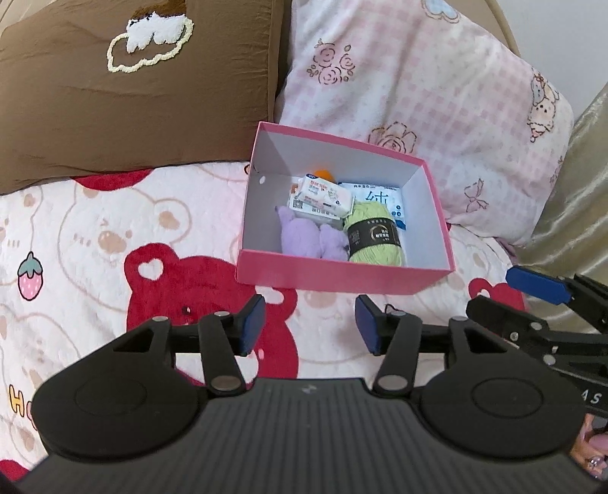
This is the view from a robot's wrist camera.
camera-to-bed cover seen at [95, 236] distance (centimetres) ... 33.6
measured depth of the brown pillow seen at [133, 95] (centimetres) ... 32.0
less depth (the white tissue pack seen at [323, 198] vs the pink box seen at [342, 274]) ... pink box
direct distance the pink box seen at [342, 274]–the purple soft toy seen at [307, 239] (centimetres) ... 7.6
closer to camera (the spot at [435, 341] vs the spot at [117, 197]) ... spot at [435, 341]
